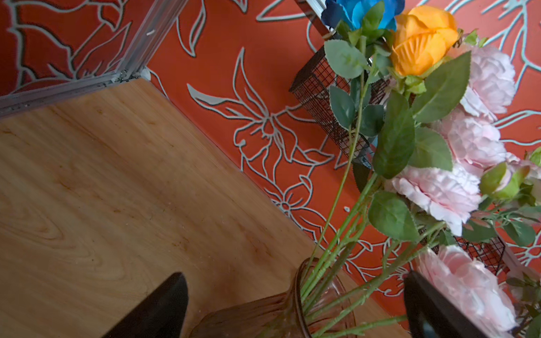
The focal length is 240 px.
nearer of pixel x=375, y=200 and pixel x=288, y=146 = Pixel x=375, y=200
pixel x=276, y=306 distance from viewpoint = 0.276 metres
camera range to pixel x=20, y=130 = 0.353 metres
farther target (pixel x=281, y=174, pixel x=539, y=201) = Pixel x=281, y=174
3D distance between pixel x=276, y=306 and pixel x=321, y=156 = 0.389 metres
